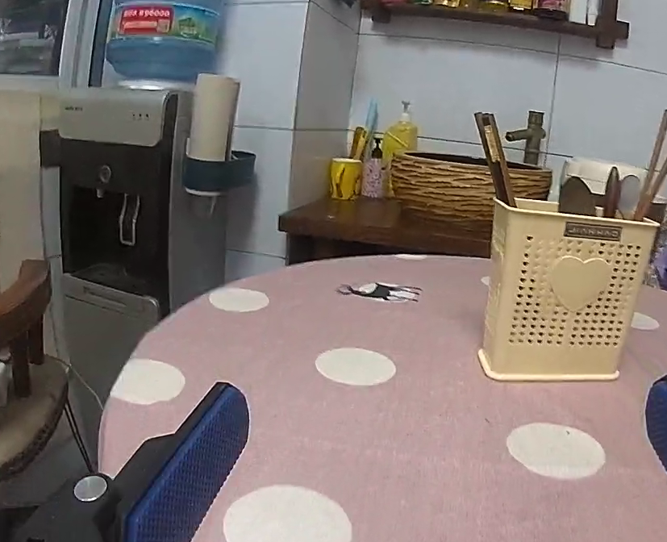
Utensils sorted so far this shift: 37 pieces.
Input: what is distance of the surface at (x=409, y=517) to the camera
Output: 26.0 cm
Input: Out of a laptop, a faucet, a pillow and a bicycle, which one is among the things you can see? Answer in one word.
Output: Faucet
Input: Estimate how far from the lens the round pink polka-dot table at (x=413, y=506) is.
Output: 26.9 cm
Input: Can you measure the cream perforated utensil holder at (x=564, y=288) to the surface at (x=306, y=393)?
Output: 23.1 cm
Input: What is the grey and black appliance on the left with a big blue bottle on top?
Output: It is a water dispenser.
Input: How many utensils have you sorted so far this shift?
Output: I have sorted 37 pieces so far this shift.
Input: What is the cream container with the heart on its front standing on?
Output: On the pink table
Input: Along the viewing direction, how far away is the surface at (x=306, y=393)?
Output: 39.2 cm
